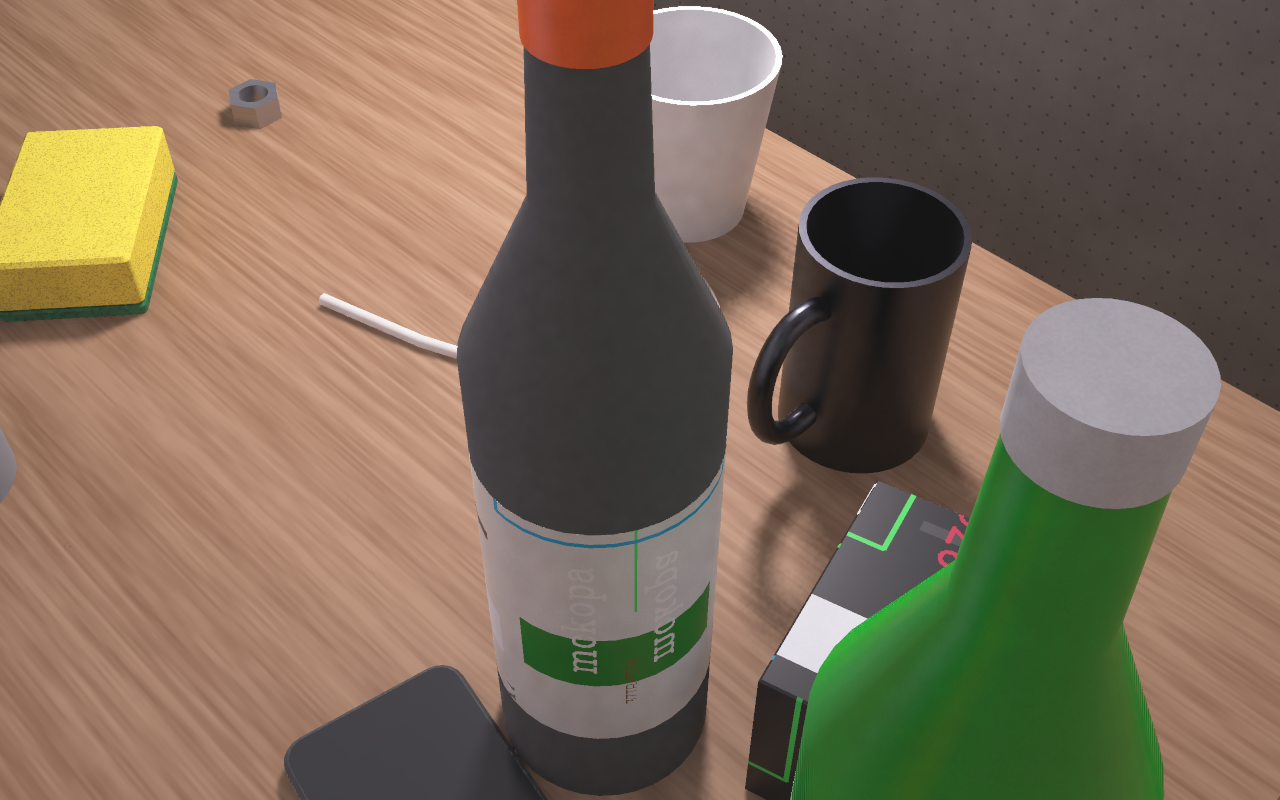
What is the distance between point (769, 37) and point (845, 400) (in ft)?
0.662

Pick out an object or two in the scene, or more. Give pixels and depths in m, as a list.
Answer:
- sponge (84, 223): 0.650 m
- cup (714, 131): 0.636 m

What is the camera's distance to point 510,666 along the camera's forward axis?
1.486 feet

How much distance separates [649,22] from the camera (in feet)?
0.985

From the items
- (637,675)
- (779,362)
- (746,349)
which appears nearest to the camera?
(637,675)

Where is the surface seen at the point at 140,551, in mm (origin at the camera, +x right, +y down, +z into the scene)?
(-204, 62, 561)

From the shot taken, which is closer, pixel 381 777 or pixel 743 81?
pixel 381 777

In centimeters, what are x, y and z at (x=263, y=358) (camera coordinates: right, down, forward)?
(-17.5, -1.9, 63.8)

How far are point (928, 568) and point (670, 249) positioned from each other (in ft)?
0.587

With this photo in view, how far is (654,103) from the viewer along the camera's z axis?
62.6cm

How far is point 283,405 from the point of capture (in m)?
0.618

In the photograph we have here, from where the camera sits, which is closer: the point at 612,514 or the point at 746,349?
the point at 612,514

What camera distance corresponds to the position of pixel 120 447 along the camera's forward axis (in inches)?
23.62

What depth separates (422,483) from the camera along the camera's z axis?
0.587 m

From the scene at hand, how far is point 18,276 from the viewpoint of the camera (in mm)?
634

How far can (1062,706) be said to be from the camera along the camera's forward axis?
25.0cm

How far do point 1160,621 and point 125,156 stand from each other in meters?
0.526
